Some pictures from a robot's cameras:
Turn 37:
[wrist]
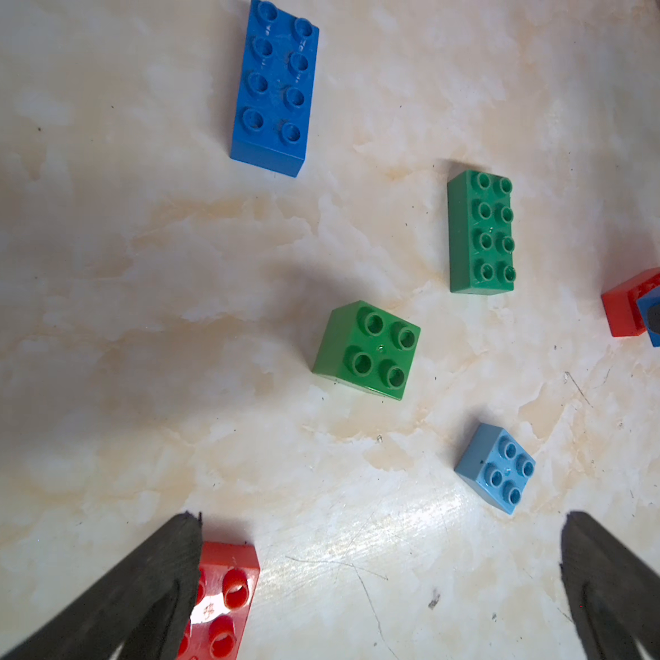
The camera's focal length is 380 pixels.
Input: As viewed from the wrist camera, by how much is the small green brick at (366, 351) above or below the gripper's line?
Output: 1.1 centimetres up.
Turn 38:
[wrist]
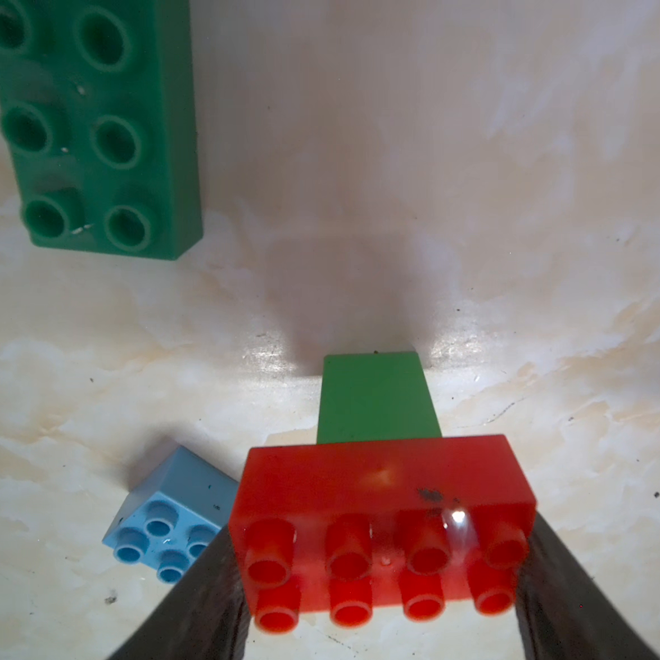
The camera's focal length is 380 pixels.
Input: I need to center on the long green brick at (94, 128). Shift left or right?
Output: Left.
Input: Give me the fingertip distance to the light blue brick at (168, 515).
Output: Around 7.2 centimetres.
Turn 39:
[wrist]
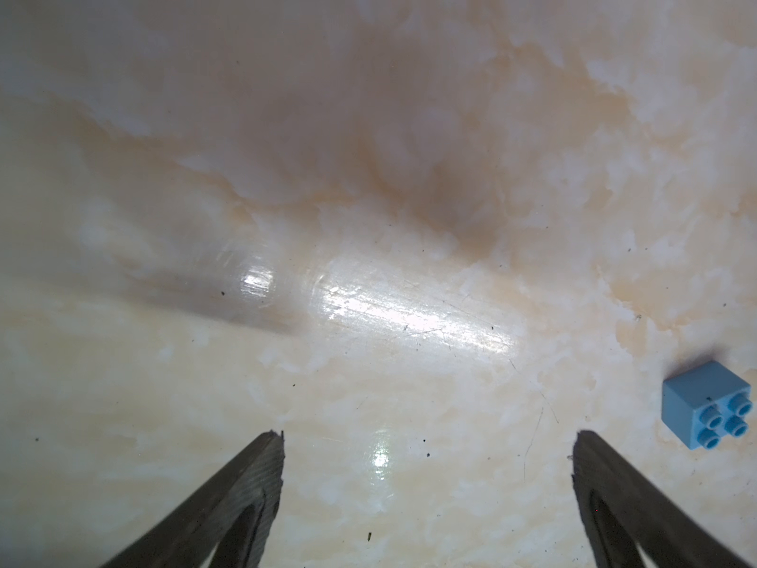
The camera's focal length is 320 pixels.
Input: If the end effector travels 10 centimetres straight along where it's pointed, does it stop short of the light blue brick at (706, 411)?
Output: No.
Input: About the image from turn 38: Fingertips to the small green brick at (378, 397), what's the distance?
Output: Around 3.4 centimetres.
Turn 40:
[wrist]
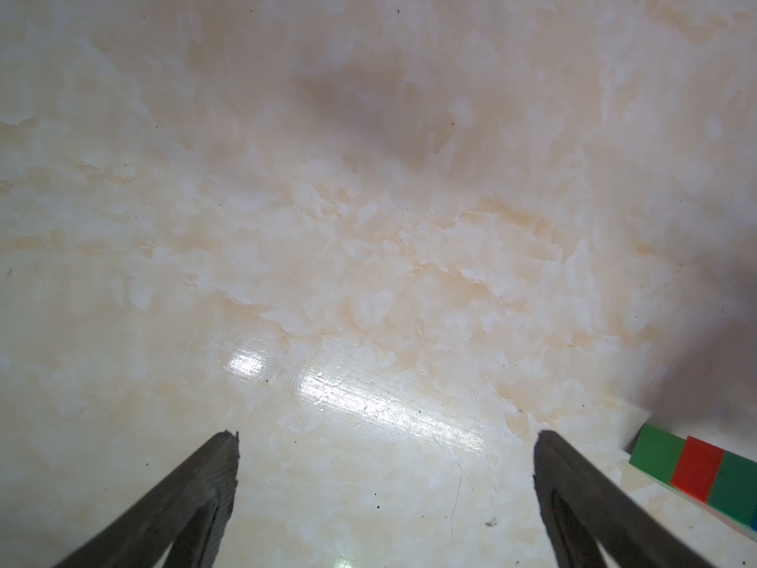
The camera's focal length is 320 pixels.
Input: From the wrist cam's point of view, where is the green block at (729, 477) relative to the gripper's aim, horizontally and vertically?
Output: 19.8 centimetres right and 8.8 centimetres down.
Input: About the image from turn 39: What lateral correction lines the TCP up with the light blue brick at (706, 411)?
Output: 14.2 centimetres right.
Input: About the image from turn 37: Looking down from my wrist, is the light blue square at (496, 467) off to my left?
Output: No.
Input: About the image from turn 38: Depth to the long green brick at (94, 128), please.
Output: Around 7.5 centimetres.
